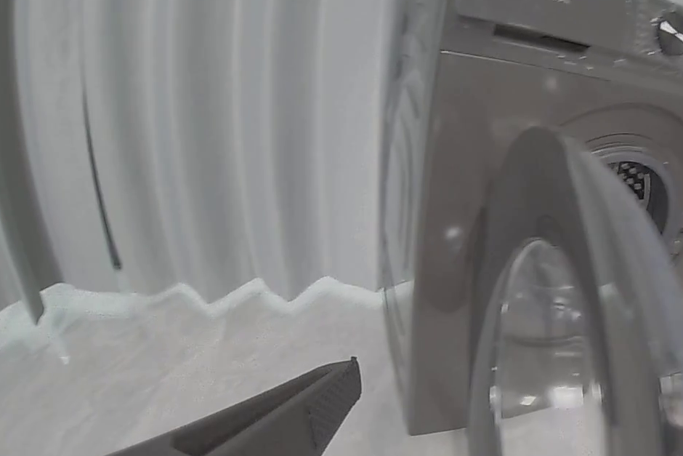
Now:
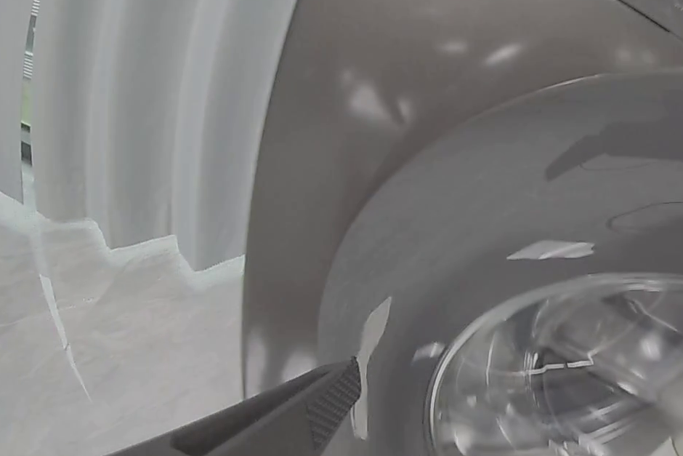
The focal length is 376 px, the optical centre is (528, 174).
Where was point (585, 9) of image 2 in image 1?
[566, 86]
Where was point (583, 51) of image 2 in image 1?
[568, 106]
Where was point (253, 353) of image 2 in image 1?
[422, 309]
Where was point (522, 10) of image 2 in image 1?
[537, 97]
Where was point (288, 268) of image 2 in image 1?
[443, 251]
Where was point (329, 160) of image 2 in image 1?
[459, 191]
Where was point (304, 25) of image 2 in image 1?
[437, 132]
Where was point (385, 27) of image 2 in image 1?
[476, 123]
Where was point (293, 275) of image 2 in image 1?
[446, 254]
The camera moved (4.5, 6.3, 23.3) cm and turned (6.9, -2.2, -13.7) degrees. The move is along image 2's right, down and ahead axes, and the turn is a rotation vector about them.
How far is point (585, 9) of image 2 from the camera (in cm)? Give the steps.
Match in image 1: (566, 86)
Lens distortion: too large to triangulate
Depth ≈ 21.3 cm
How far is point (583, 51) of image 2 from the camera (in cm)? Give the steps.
Match in image 1: (568, 106)
Lens distortion: small
Corrected for the turn = (568, 106) rotated by (-6.9, 2.2, 13.7) degrees = (591, 164)
Parallax in y = 164 − 51 = 113 px
Pixels from centre = 164 − 174 = -10 px
Depth = (focal length × move down − pixels from centre × move ahead) ÷ parallax = (376 × 6.3 − (-10) × 23.3) ÷ 113 = (2368.8 − (-233)) ÷ 113 = 2601.8 ÷ 113 = 23.0 cm
